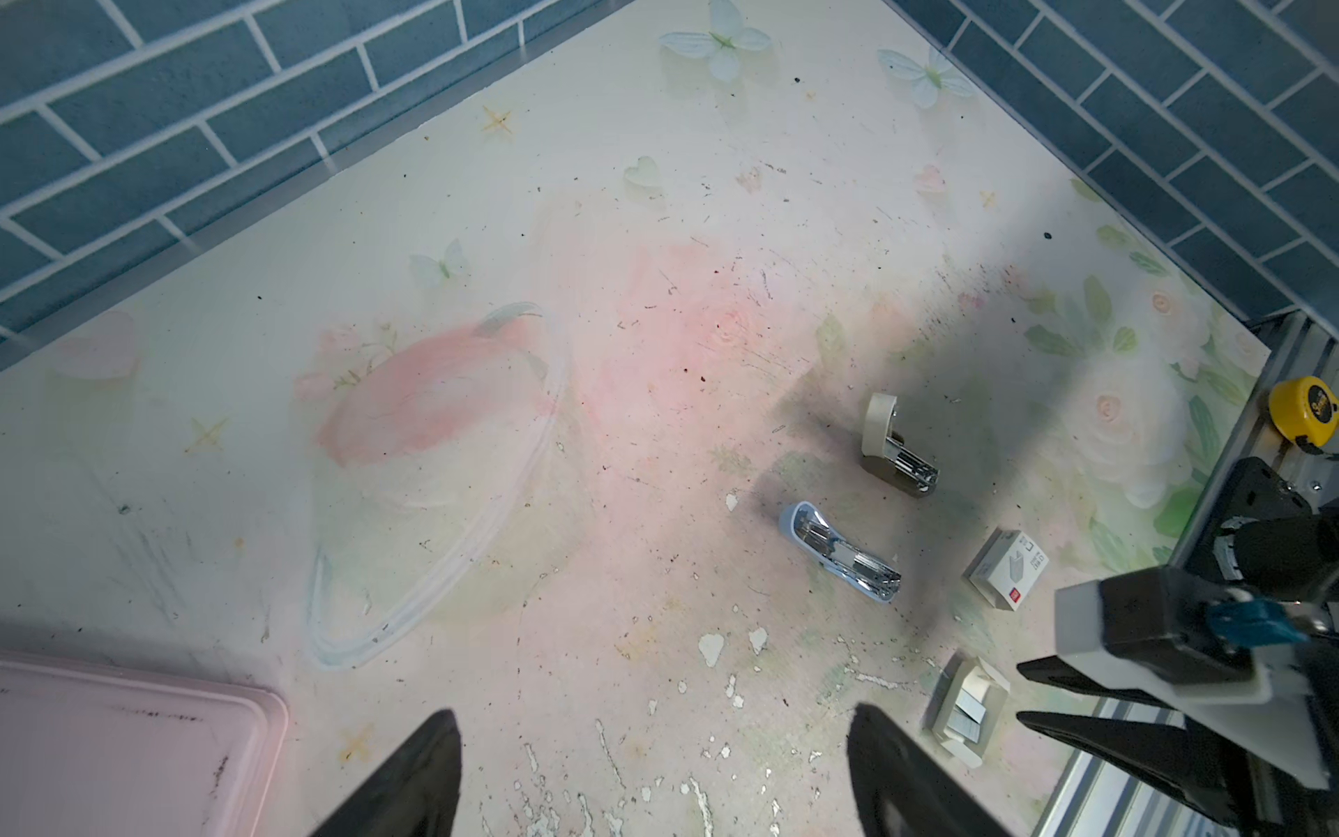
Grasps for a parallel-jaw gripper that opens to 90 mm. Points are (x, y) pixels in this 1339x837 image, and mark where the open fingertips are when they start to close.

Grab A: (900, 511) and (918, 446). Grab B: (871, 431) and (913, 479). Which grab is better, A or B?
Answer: A

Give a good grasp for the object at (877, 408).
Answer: [[884, 483], [899, 428]]

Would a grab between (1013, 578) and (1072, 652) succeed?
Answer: No

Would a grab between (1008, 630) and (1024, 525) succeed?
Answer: Yes

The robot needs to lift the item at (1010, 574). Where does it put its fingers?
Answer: [[981, 542], [1029, 596]]

